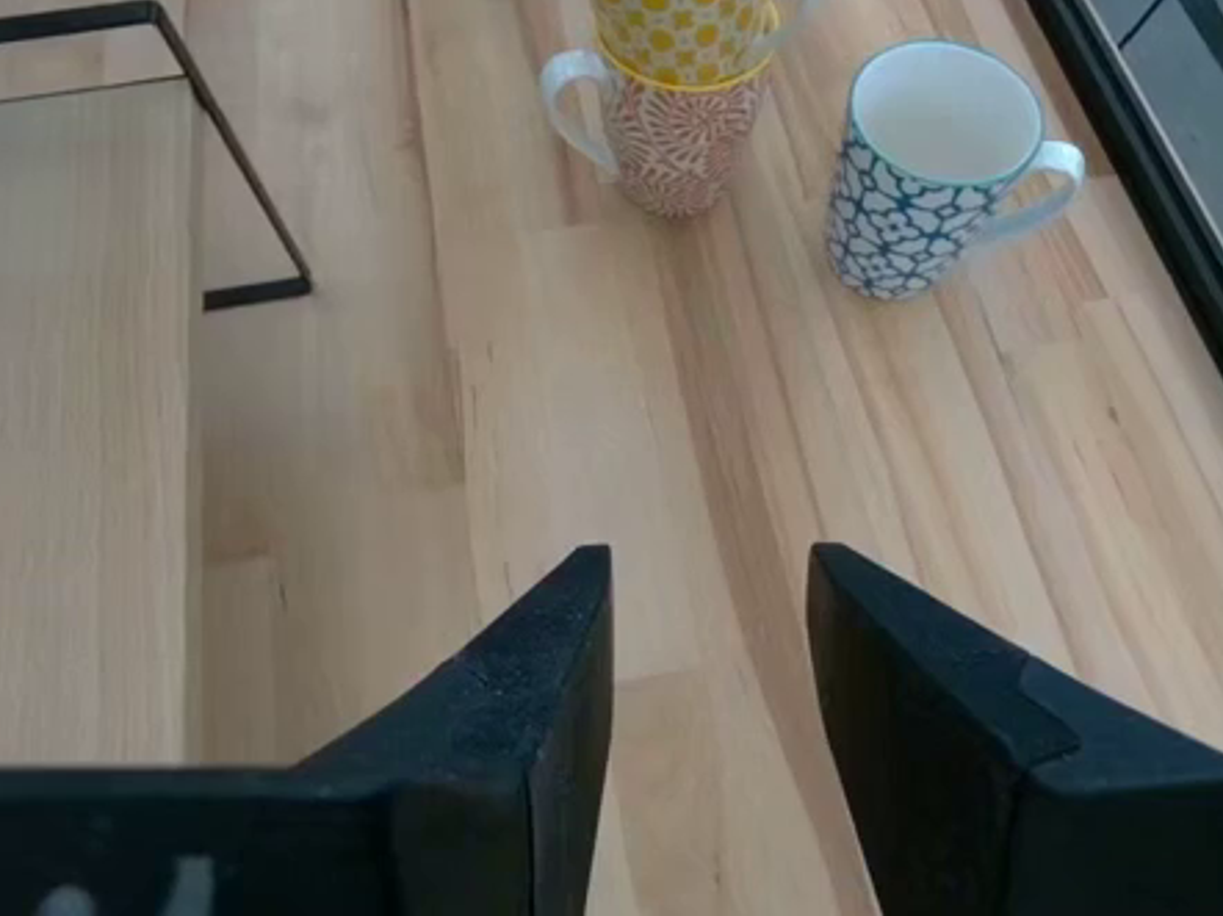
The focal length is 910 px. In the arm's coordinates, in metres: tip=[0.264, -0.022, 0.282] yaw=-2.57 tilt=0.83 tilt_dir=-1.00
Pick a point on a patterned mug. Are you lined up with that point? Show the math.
Patterned mug: at (939, 150)
Spot straight below the gripper: (659, 800)
Error right in the image ≈ 0.129 m
Error up in the image ≈ 0.269 m
Image right, in the arm's axes = (cos(yaw), sin(yaw)) = (cos(-2.57), sin(-2.57)) = (-0.841, -0.541)
Image up, in the arm's axes = (-sin(yaw), cos(yaw)) = (0.541, -0.841)
Move = error right * image right + error up * image up = 0.129 * (-0.841, -0.541) + 0.269 * (0.541, -0.841) = (0.037, -0.296) m
New position = tip + move = (0.264, -0.022) + (0.037, -0.296) = (0.301, -0.318) m
Length of the move = sqrt(0.037^2 + (-0.296)^2) = 0.298 m
Lined up (within 0.02 m)? 0.298 >= 0.02, so no
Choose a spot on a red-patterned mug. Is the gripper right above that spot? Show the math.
Red-patterned mug: at (676, 125)
Spot straight below the gripper: (659, 800)
Error right in the image ≈ 0.008 m
Error up in the image ≈ 0.284 m
Image right, in the arm's axes = (cos(yaw), sin(yaw)) = (cos(-2.57), sin(-2.57)) = (-0.841, -0.541)
Image up, in the arm's axes = (-sin(yaw), cos(yaw)) = (0.541, -0.841)
Move = error right * image right + error up * image up = 0.008 * (-0.841, -0.541) + 0.284 * (0.541, -0.841) = (0.147, -0.243) m
New position = tip + move = (0.264, -0.022) + (0.147, -0.243) = (0.411, -0.265) m
Length of the move = sqrt(0.147^2 + (-0.243)^2) = 0.284 m
Lined up (within 0.02 m)? 0.284 >= 0.02, so no
